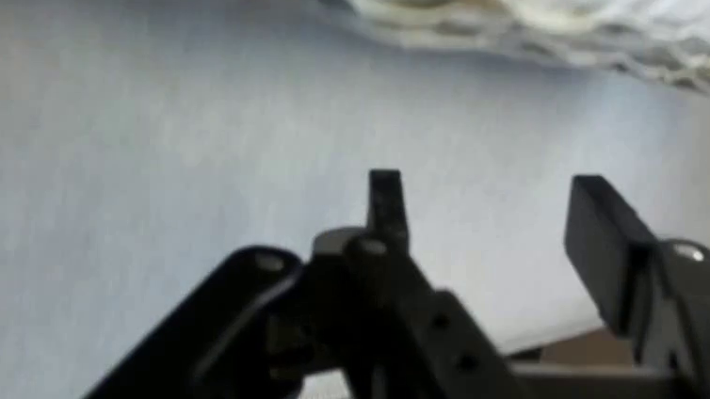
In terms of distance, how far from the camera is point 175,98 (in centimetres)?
25.2

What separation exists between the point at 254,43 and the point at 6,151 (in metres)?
0.10

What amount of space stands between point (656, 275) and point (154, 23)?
0.19 metres

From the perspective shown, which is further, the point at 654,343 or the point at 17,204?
the point at 17,204

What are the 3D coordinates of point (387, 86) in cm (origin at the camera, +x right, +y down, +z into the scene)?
(1.5, -5.2, 31.2)

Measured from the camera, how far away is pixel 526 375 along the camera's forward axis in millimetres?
100

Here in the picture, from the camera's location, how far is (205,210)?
0.28 metres

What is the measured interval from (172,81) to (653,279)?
0.591 ft

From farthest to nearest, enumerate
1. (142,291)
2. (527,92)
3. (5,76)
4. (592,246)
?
(527,92) → (142,291) → (5,76) → (592,246)

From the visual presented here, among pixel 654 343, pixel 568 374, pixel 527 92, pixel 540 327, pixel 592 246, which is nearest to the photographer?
pixel 568 374

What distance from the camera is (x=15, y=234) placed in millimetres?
237

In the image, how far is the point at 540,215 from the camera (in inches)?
16.58

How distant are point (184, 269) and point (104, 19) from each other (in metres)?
0.11

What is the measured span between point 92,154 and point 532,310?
323mm

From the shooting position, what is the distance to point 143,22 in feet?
0.78

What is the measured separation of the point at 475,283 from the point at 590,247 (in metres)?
0.25

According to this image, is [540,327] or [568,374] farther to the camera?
[540,327]

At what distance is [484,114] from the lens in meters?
0.35

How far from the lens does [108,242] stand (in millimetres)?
259

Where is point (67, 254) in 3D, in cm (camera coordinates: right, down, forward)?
(-10.4, 2.0, 25.1)

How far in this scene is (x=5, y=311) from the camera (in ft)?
0.80

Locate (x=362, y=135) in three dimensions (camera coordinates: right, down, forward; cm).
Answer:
(0.3, -2.9, 31.3)
